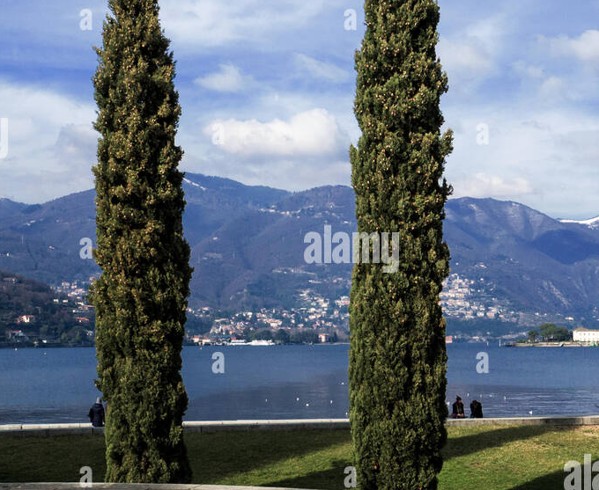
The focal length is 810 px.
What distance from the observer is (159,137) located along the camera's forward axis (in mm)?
14666

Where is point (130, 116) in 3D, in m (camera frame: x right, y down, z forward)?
(-2.90, -2.21, 14.33)

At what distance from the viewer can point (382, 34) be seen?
1367cm

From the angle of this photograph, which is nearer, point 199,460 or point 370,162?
point 370,162

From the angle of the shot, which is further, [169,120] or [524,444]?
[524,444]

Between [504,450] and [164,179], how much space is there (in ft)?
39.6

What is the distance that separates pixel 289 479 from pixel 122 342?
19.0 ft

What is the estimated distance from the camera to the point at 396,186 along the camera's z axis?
43.6ft

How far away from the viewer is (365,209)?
1354 centimetres

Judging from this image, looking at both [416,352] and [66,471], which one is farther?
[66,471]

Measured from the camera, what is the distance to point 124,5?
1491cm

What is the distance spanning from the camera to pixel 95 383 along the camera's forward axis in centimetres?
1343

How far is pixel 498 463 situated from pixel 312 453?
4.71m

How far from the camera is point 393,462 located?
42.4ft

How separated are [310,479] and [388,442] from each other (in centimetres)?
528

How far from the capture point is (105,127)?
14.6m

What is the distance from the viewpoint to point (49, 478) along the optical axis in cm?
1802

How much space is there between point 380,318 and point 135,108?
5652 mm

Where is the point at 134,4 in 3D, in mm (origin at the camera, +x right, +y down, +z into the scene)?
(-2926, -4274, 14904)

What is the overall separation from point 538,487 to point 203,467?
25.6 ft

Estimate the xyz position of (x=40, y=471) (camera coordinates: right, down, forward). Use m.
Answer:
(-5.93, 5.24, 18.70)
